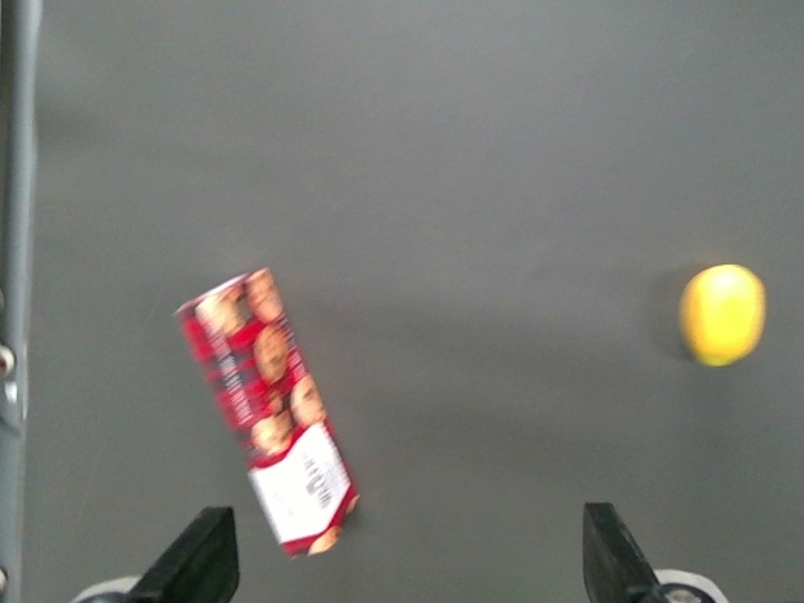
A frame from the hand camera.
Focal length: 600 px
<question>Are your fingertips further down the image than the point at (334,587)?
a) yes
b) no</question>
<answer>b) no</answer>
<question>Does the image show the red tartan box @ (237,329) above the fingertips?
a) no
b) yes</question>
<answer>b) yes</answer>
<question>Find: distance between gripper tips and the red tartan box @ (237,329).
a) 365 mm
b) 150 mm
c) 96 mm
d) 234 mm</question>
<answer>a) 365 mm</answer>
